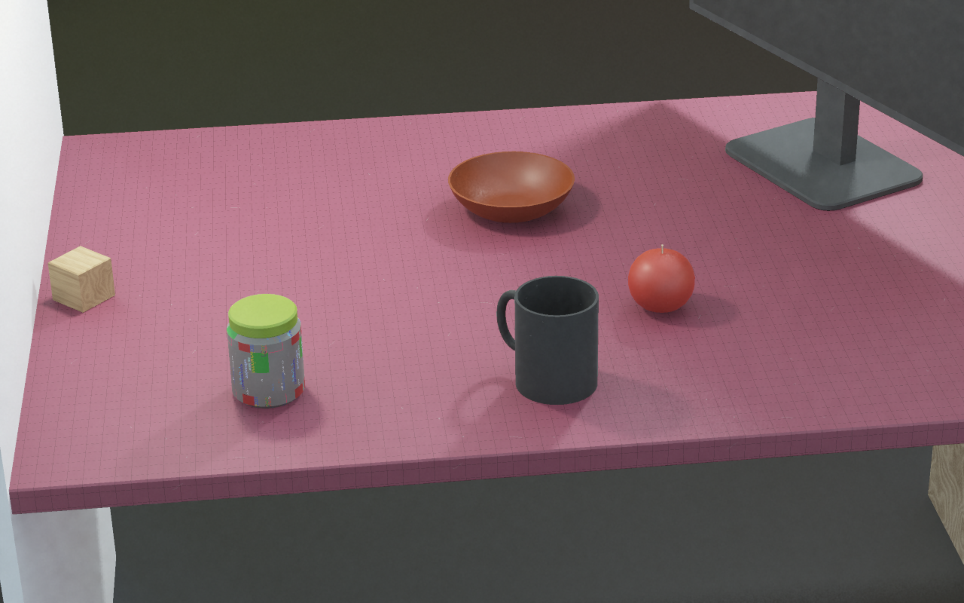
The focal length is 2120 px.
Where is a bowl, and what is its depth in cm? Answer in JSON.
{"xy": [511, 185], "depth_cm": 265.5}
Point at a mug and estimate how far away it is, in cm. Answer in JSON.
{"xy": [553, 338], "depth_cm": 218.4}
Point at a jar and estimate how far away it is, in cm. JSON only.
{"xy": [265, 351], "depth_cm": 218.6}
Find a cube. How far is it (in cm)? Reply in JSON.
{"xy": [81, 279], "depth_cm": 239.1}
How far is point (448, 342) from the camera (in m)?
2.339
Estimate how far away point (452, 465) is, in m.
2.143
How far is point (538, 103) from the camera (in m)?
4.594
